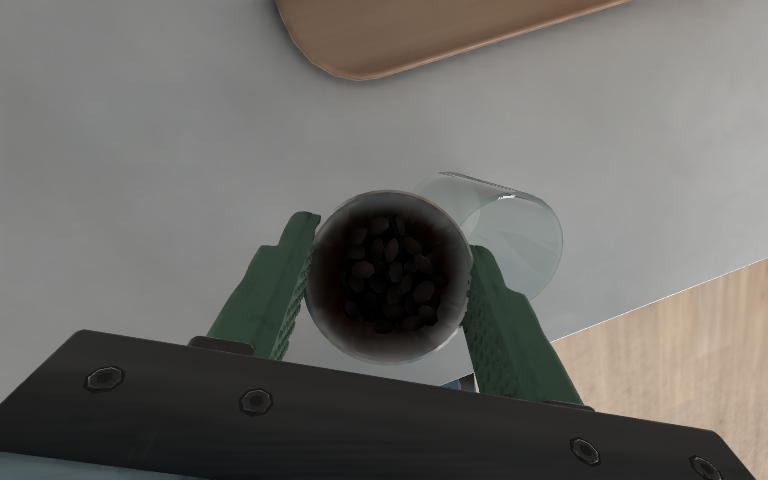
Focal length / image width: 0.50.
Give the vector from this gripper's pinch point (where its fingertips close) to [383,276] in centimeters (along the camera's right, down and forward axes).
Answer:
(-0.2, 1.0, 0.5)

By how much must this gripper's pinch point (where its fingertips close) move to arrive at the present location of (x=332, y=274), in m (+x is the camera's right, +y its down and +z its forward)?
(-0.022, 0.009, -0.001)

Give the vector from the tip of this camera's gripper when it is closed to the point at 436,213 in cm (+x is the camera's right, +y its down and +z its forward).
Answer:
(1.7, -1.4, -1.3)

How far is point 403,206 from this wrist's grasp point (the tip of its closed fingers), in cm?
2.0

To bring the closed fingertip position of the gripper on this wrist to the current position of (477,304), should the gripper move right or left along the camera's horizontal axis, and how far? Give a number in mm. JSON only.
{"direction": "right", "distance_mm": 28}

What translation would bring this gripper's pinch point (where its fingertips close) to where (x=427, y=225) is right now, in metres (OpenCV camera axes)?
(0.014, -0.010, -0.005)

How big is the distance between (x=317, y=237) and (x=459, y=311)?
0.055 meters

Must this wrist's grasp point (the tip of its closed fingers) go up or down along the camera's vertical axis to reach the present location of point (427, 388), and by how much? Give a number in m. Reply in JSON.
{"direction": "down", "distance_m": 0.020}

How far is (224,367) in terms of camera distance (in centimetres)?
6.0

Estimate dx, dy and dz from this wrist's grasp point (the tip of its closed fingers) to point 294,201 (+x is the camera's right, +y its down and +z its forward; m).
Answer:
(-0.067, -0.032, 0.131)

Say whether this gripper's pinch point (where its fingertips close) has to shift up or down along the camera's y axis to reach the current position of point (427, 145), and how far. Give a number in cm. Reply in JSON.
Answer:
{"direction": "up", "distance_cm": 7.4}

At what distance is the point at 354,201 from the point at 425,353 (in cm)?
5.7

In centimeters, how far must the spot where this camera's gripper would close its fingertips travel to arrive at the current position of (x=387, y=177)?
14.8

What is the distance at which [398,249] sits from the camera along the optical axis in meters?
0.143

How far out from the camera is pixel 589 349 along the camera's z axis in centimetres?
162.8

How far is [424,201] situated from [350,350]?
57mm

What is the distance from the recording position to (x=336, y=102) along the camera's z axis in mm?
267

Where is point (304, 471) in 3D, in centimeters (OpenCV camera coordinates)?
(-1.0, 2.9, 4.9)

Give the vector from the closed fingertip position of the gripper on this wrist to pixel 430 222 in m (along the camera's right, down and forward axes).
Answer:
(0.015, -0.011, -0.008)

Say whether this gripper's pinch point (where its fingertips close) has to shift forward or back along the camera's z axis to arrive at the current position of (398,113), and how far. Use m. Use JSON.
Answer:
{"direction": "forward", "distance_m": 0.125}
